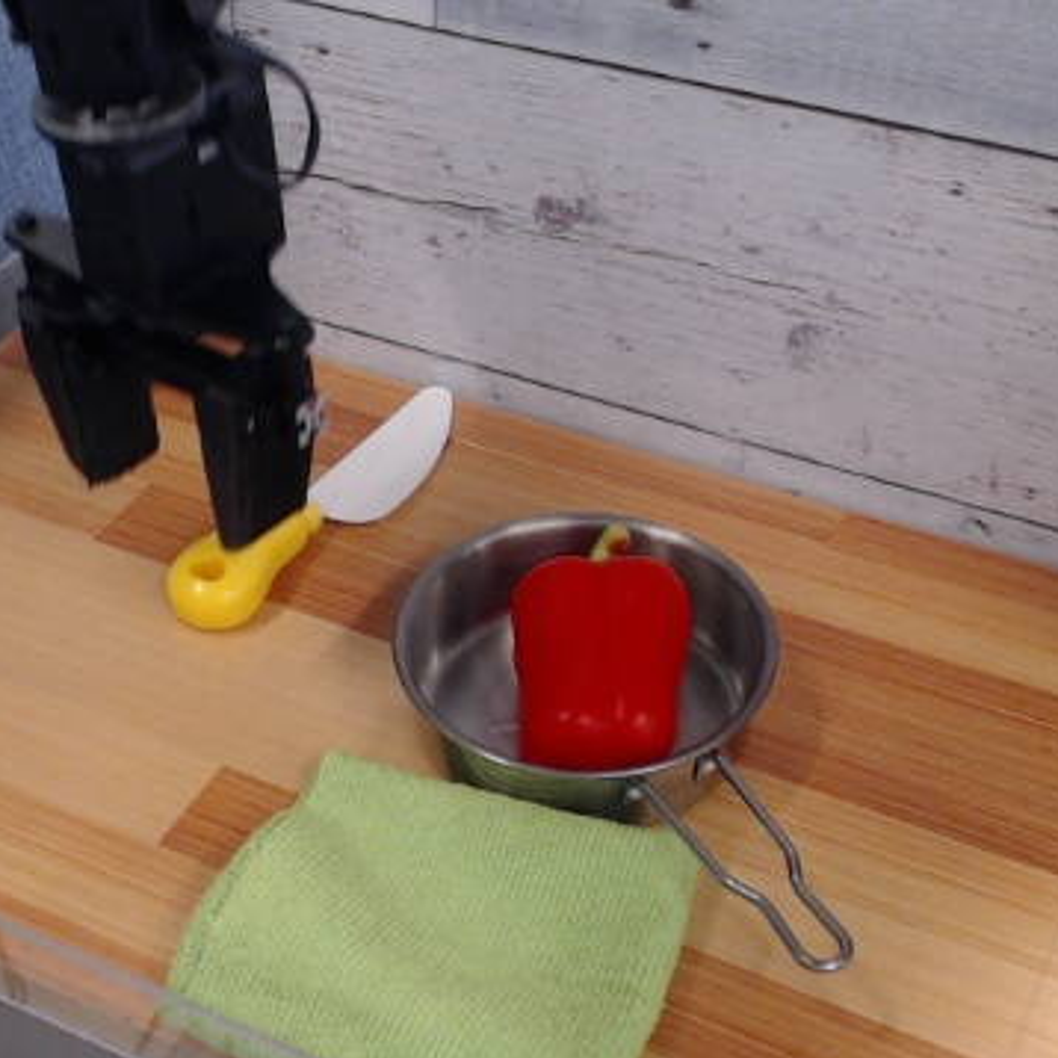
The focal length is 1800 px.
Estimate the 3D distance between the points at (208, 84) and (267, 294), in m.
0.05
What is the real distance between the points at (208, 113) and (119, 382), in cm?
9.0
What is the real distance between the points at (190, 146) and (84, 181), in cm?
2.6
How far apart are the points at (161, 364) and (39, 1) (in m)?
0.09
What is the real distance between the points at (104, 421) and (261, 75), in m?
0.10
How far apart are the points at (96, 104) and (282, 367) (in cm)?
7.1
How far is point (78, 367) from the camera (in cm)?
46.8
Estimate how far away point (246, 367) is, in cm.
42.6
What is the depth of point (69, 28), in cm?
38.9
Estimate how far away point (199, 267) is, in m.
0.43
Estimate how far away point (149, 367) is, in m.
0.45
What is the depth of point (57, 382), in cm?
46.7
